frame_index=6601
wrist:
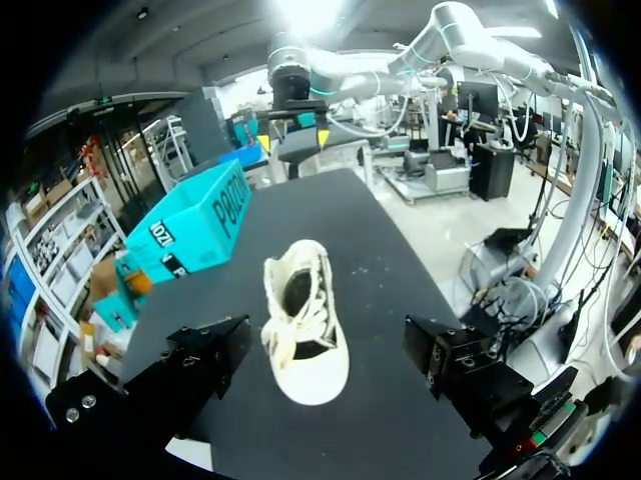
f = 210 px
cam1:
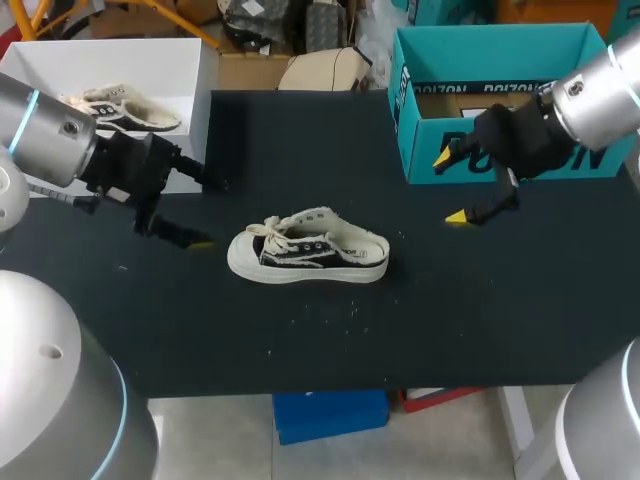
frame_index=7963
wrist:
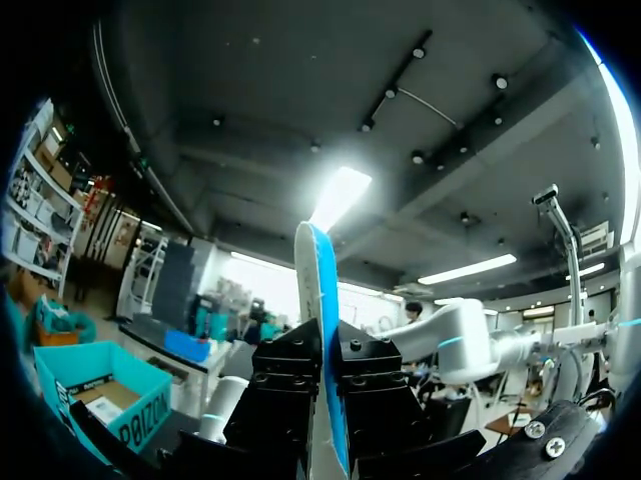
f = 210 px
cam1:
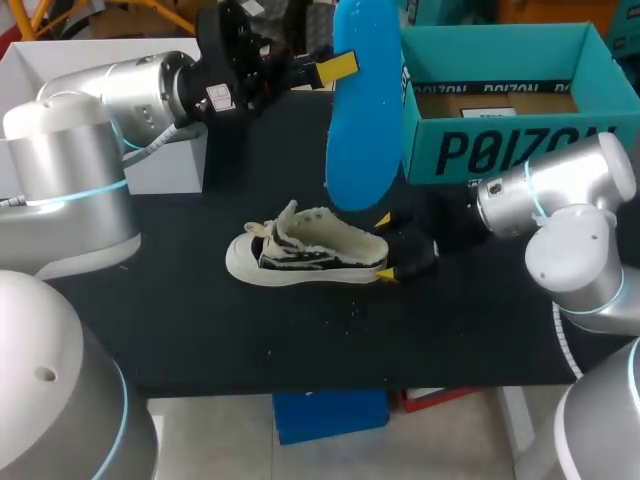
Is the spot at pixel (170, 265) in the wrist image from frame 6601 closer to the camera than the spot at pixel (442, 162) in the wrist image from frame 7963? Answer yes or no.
yes
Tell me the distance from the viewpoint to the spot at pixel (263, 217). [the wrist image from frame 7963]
about 3508 millimeters
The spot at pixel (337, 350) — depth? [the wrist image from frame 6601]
about 222 millimeters
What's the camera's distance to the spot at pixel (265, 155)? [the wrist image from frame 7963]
about 2258 millimeters
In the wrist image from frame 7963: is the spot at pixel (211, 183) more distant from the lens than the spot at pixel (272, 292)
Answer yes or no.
no
